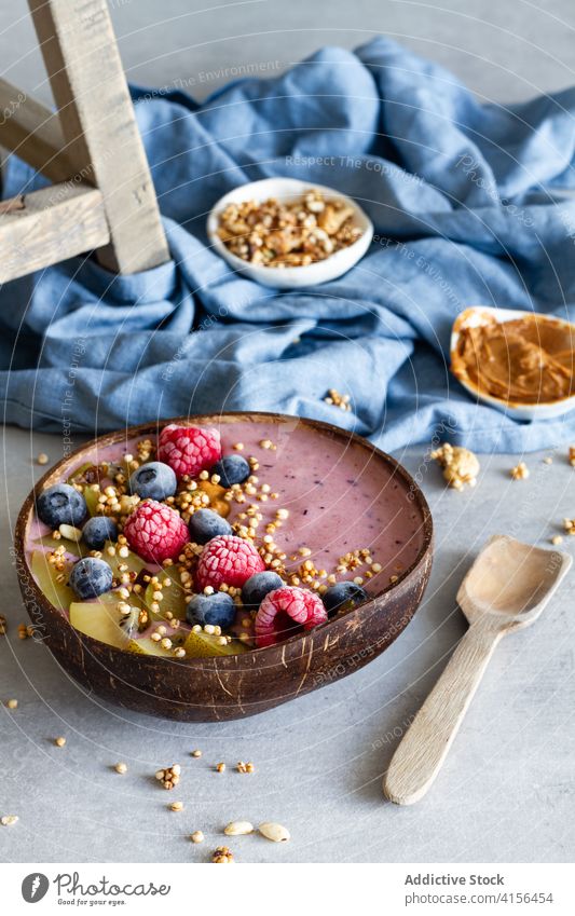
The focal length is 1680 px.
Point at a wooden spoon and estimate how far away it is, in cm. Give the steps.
Position in the image: (489, 618)
Opposite edges: (394, 800), (532, 547)
Span in pixels = sqrt((532 - 394)^2 + (800 - 547)^2) = 288 px
Real span: about 9.9 cm
Depth = focal length * real span / span in pixels = 1680 * 9.9 / 288 = 57.8 cm
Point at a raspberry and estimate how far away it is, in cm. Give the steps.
Position in the image: (287, 614)
Opposite edges: (256, 630), (319, 599)
Span in pixels = sqrt((319 - 256)^2 + (630 - 599)^2) = 70 px
Real span: about 2.2 cm
Depth = focal length * real span / span in pixels = 1680 * 2.2 / 70 = 52.8 cm
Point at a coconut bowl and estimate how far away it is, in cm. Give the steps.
Position in the image: (251, 666)
Opposite edges: (38, 637), (426, 582)
Span in pixels = sqrt((426 - 38)^2 + (637 - 582)^2) = 392 px
Real span: about 12.2 cm
Depth = focal length * real span / span in pixels = 1680 * 12.2 / 392 = 52.3 cm
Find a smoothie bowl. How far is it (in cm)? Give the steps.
Position in the image: (222, 562)
Opposite edges: (22, 582), (429, 539)
Span in pixels = sqrt((429 - 22)^2 + (582 - 539)^2) = 409 px
Real span: about 13.5 cm
Depth = focal length * real span / span in pixels = 1680 * 13.5 / 409 = 55.5 cm
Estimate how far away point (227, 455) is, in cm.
59.8
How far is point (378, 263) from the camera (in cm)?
74.4
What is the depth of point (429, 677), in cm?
56.5
